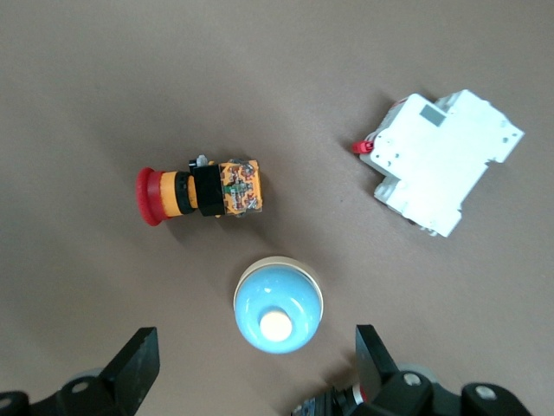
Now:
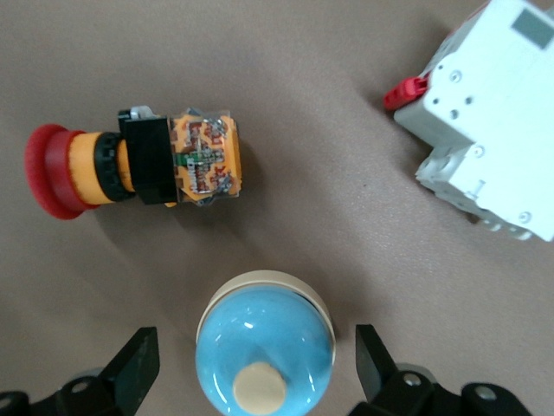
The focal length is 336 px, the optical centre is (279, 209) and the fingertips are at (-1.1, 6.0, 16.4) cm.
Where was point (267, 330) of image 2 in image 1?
[279, 293]
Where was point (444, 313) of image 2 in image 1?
[395, 283]
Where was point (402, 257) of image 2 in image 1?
[367, 247]
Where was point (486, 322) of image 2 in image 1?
[422, 289]
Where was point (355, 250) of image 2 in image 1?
[336, 242]
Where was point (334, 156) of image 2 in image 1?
[321, 182]
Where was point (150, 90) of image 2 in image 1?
[202, 141]
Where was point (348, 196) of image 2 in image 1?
[331, 207]
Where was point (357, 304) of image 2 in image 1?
[337, 277]
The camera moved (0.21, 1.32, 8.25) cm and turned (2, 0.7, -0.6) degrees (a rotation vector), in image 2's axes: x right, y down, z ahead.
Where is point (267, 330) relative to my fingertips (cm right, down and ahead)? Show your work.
In image 1: (279, 293)
Lens distortion: small, but there's too little parallax to triangulate reliably
Estimated depth ≈ 12.7 cm
Right of the camera = (x - centre x) × depth / focal length = (267 - 279) × 12.7 / 336 = -0.5 cm
Down from the camera = (y - centre y) × depth / focal length = (330 - 209) × 12.7 / 336 = 4.6 cm
From the fingertips = (right, down, depth) - fingertips = (-0.5, 4.6, 12.7) - (-1.1, 6.0, 16.4) = (0.6, -1.4, -3.7) cm
Between the fingers? maybe
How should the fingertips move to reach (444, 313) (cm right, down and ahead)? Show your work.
In image 1: (395, 283)
Lens distortion: small
With the camera's turn undone = (395, 283) rotated by (-2, -0.7, 0.6) degrees = (391, 296)
Disparity in x = 391 - 444 = -53 px
Pixels from centre = 391 - 279 = 112 px
Depth = (focal length × move right - pixels from centre × move ahead) / disparity = (336 × 0.21 - 112 × 8.25) / (-53) = (70.56 - 924) / (-53) = -853.44 / (-53) = 16.1 cm
Right of the camera = (x - centre x) × depth / focal length = (444 - 279) × 16.1 / 336 = 7.9 cm
Down from the camera = (y - centre y) × depth / focal length = (313 - 209) × 16.1 / 336 = 5.0 cm
From the fingertips = (right, down, depth) - fingertips = (7.9, 5.0, 16.1) - (-1.1, 6.0, 16.4) = (9.0, -1.0, -0.3) cm
Between the fingers? no
